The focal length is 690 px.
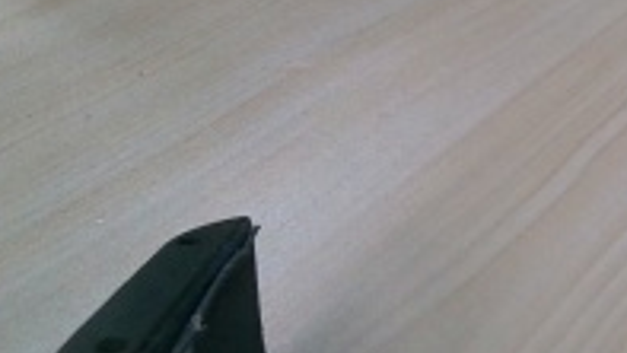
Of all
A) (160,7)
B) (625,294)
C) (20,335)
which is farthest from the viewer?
(160,7)

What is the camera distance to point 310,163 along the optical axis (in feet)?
0.526

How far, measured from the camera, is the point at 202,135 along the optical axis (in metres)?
0.160

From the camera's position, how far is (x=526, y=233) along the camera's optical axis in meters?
0.160

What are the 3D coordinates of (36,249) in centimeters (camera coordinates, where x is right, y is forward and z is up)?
(-5.2, 14.2, -1.4)

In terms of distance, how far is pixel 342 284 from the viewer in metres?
0.147

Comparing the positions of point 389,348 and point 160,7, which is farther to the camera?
point 160,7

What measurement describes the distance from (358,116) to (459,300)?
0.051 meters

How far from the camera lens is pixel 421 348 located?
0.465ft

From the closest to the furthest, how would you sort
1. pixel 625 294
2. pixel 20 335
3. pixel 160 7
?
pixel 20 335 < pixel 625 294 < pixel 160 7

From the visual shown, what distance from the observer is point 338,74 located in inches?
6.86

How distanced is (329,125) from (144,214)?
0.152ft

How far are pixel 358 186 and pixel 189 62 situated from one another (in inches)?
1.93

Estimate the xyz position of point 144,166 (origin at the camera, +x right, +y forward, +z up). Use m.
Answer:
(-0.035, 0.154, 0.002)

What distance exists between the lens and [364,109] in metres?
0.170

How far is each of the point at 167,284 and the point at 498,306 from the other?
0.298ft

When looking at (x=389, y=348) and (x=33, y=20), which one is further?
(x=33, y=20)

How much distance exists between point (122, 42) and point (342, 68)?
0.051m

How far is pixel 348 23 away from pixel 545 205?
0.227 ft

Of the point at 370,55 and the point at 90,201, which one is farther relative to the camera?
the point at 370,55

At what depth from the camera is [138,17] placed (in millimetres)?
173

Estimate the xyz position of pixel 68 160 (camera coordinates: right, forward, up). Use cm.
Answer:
(-4.9, 15.2, 0.3)

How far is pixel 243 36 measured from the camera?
17.5cm
